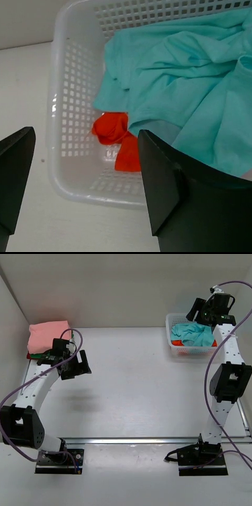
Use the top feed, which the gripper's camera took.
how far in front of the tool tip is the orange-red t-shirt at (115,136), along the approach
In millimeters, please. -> roughly 106 mm
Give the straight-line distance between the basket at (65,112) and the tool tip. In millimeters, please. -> roughly 178 mm
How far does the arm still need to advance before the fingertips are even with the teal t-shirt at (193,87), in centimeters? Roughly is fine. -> roughly 14 cm
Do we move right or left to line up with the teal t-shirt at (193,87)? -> right
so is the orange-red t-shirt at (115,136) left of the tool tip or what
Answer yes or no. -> no
